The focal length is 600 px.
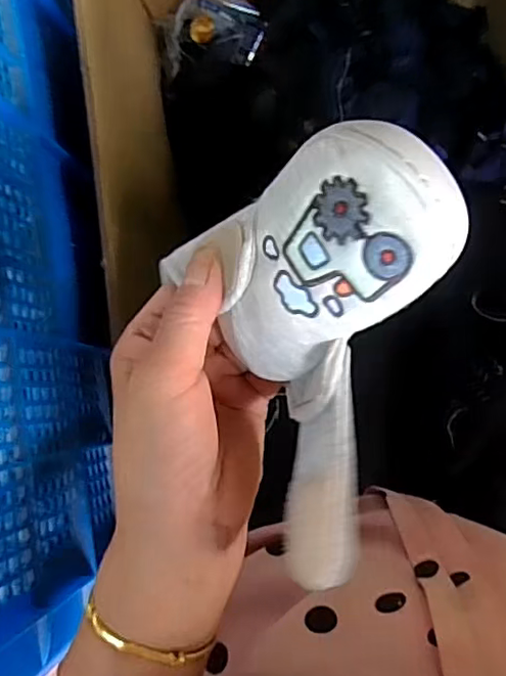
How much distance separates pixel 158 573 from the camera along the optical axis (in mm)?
234

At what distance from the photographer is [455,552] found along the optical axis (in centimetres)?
36.1

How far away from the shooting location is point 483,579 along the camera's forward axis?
1.092 ft

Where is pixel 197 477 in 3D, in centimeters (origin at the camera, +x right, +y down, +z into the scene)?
(-2.1, 5.4, 23.2)

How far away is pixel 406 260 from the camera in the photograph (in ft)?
0.667

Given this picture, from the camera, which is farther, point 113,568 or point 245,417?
point 245,417

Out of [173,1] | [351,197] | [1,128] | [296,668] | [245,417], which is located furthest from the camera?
[173,1]

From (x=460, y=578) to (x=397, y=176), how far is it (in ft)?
0.816

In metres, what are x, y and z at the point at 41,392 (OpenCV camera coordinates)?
(-0.167, 0.043, 0.475)

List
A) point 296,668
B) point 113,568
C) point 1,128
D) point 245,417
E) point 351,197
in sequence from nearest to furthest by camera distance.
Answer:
point 351,197 → point 113,568 → point 245,417 → point 296,668 → point 1,128

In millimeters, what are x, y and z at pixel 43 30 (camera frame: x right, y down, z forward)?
(-223, -327, 641)

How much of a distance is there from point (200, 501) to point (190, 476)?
1.2cm

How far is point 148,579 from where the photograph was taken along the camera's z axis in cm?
23.4

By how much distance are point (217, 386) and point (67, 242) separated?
0.364 meters

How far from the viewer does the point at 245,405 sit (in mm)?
277

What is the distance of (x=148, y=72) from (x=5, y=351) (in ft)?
1.573

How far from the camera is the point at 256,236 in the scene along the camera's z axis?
244 mm

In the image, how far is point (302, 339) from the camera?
241 millimetres

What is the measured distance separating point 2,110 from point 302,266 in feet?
1.297

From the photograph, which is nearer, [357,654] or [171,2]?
[357,654]

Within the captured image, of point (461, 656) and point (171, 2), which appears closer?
point (461, 656)

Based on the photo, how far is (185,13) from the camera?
2.664 ft

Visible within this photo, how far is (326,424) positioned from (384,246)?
7.3 centimetres
